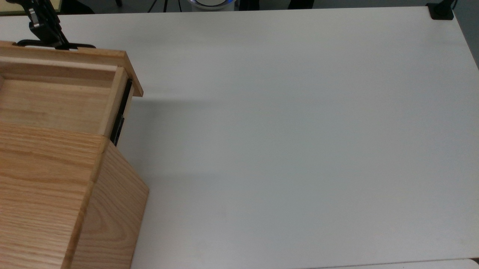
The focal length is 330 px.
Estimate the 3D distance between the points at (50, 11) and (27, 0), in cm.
6.8
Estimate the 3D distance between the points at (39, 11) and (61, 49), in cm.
9.0
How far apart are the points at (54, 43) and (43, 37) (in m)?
0.042
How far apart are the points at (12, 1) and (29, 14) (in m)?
0.030
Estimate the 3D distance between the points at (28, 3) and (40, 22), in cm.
3.6
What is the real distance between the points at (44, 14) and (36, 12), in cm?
2.2
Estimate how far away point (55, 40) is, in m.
0.645
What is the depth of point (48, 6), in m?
0.638
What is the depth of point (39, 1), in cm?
61.5
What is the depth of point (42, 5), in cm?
61.3
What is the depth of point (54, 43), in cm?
66.2
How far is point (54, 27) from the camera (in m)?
0.642
